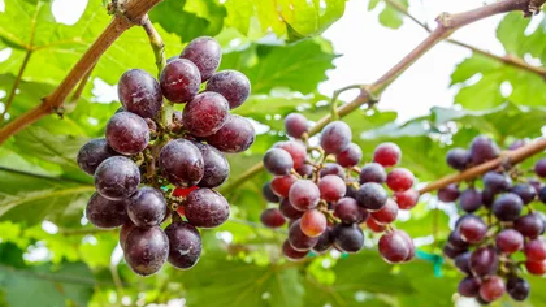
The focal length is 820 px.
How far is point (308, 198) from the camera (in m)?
0.511
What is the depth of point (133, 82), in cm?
37.3
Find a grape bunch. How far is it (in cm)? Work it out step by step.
Position in the image: (168, 156)
Edges: (131, 268), (207, 37)
Size in the image = sqrt((207 - 131)^2 + (268 - 37)^2) = 243 px
Real size: about 11.3 cm
Depth = focal length * real size / size in the image = 820 * 11.3 / 243 = 38.1 cm
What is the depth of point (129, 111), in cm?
37.9
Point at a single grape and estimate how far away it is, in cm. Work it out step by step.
Position in the image: (146, 250)
Edges: (139, 273), (155, 226)
Size in the image = sqrt((155 - 139)^2 + (273 - 226)^2) = 50 px
Real size: about 2.2 cm
Depth = focal length * real size / size in the image = 820 * 2.2 / 50 = 36.1 cm
